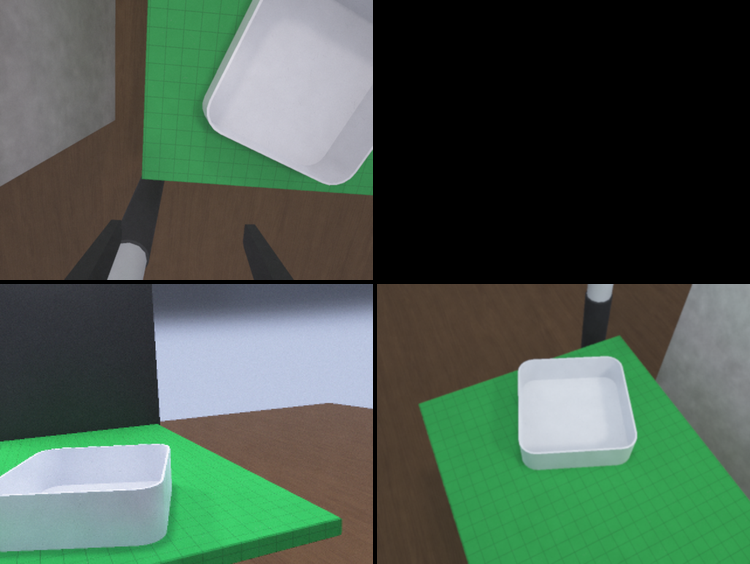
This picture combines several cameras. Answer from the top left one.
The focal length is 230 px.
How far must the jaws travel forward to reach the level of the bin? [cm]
32.6

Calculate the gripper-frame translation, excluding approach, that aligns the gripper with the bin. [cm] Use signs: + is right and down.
+20.5, -6.0

